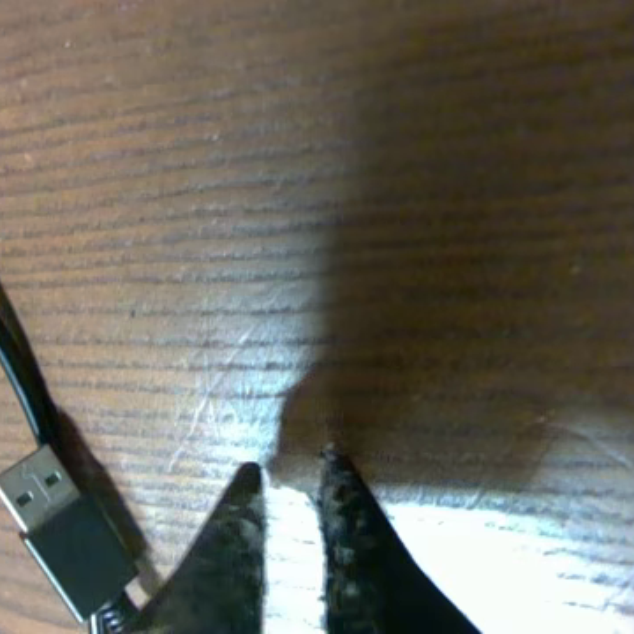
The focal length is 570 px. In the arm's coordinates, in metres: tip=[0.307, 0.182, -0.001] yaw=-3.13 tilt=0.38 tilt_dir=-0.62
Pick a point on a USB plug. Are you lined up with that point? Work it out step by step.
USB plug: at (69, 536)
Going straight down, the gripper lands at: (299, 493)
Error right in the picture ≈ -0.044 m
Error up in the picture ≈ -0.012 m
Picture right, in the arm's axes = (cos(yaw), sin(yaw)) = (cos(-3.13), sin(-3.13)) = (-1.000, -0.012)
Picture up, in the arm's axes = (-sin(yaw), cos(yaw)) = (0.012, -1.000)
Move = error right × picture right + error up × picture up = -0.044 × (-1.000, -0.012) + (-0.012) × (0.012, -1.000) = (0.044, 0.013) m
Target = tip + move = (0.307, 0.182) + (0.044, 0.013) = (0.351, 0.195) m
Distance to move = √(0.044² + 0.013²) = 0.046 m
Lined up (within 0.02 m)? 0.046 ≥ 0.02, so no
